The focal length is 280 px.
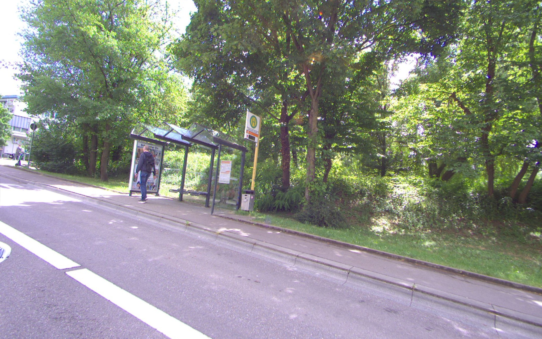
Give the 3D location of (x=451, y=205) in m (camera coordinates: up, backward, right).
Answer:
(-1.13, -11.46, 7.37)

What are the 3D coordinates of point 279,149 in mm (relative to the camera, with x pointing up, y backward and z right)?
(1622, -16888, 427)

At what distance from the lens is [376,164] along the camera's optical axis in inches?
777

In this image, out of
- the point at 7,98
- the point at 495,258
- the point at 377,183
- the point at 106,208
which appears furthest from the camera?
the point at 7,98

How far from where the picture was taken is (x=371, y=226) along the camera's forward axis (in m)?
10.7

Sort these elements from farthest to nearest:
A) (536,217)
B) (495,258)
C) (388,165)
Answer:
(388,165)
(536,217)
(495,258)

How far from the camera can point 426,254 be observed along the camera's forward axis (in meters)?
6.72

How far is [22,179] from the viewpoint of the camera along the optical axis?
12384 mm

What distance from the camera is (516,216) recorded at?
1042 cm

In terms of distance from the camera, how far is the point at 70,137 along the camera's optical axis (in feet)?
71.8

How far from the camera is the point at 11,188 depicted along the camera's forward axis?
33.1ft

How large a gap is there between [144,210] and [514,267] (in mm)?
9608

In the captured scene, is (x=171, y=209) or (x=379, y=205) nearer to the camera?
(x=171, y=209)

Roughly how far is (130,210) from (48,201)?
2.65m

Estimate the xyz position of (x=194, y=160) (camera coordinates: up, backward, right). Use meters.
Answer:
(1.14, -20.32, -5.67)

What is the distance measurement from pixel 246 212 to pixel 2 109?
183 feet

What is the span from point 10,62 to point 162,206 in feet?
37.3

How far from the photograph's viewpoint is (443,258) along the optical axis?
6396 millimetres

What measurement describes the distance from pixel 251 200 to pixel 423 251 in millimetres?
5388

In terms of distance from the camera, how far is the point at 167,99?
70.4 ft

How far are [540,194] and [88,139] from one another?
26.2 m

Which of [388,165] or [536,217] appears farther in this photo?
[388,165]

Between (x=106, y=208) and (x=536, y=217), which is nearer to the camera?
(x=106, y=208)
